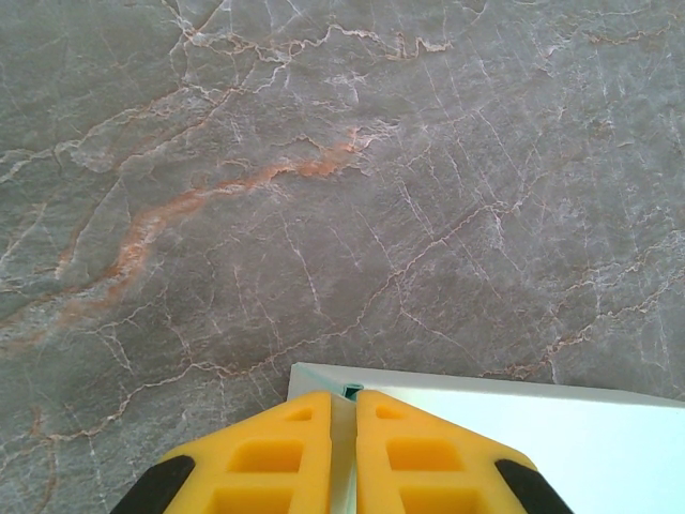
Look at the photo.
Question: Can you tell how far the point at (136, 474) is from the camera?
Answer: approx. 11.2 cm

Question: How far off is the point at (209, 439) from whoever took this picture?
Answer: approx. 7.0 cm

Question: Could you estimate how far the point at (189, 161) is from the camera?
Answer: approx. 12.2 cm

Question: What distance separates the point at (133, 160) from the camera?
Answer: approx. 11.7 cm

